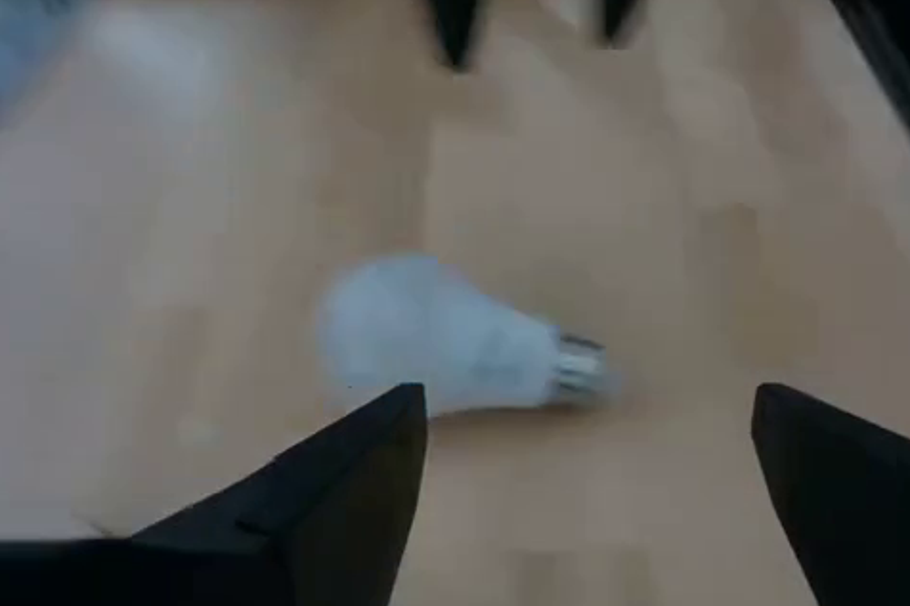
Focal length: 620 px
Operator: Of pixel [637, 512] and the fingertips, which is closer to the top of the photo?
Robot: The fingertips are nearer the top of the photo than pixel [637, 512].
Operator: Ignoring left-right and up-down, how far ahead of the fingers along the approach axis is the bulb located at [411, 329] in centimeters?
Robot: The bulb is 9.3cm ahead.
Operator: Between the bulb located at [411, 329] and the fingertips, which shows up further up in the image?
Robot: The bulb located at [411, 329] is further up in the image.
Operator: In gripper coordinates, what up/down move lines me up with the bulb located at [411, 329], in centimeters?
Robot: It's 2.2cm down in the gripper's frame.
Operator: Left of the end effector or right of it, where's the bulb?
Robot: Hmm, left.
